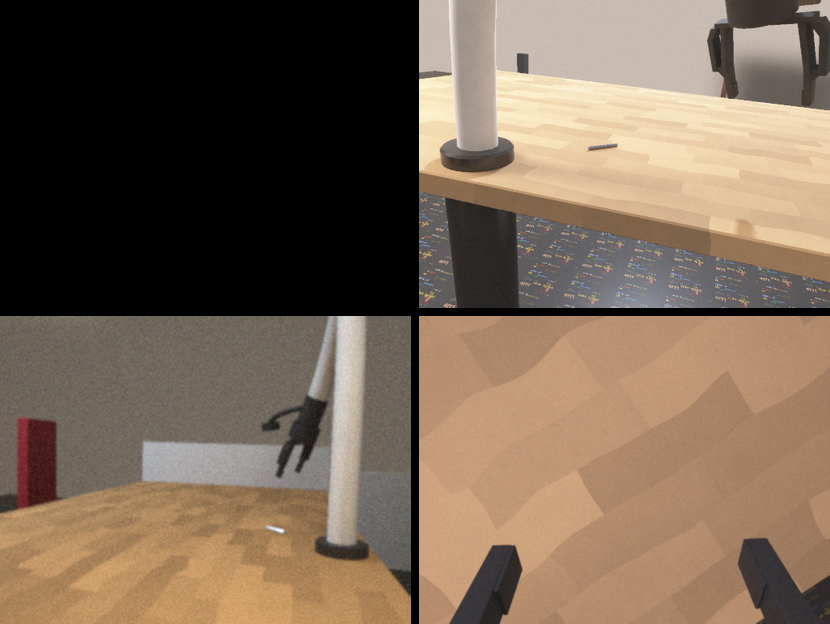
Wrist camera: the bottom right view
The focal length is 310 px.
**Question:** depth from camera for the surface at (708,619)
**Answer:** Around 253 mm

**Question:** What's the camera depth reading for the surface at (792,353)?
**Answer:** Around 227 mm

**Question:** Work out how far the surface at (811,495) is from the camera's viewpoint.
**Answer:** Around 245 mm

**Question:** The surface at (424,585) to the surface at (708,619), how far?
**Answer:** Around 217 mm

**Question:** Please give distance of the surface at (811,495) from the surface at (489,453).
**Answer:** Around 243 mm

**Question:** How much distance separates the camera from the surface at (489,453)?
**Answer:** Around 217 mm

